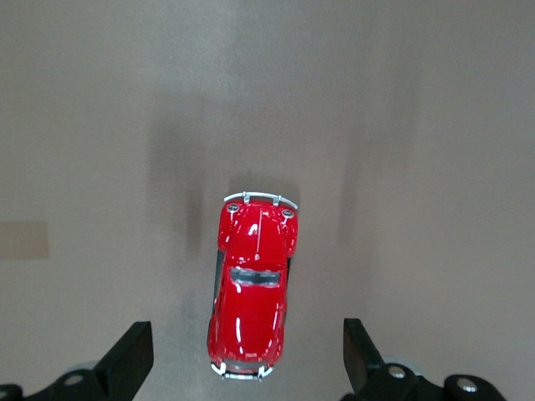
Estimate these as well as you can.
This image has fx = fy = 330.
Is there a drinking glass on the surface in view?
No, there is no drinking glass in view.
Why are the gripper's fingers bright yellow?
They are black, not yellow.
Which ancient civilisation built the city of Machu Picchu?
The Inca civilisation
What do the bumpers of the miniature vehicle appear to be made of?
Shiny silver metal or chromed plastic
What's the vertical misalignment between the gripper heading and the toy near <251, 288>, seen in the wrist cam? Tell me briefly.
0.6 inches up relative to the gripper axis.
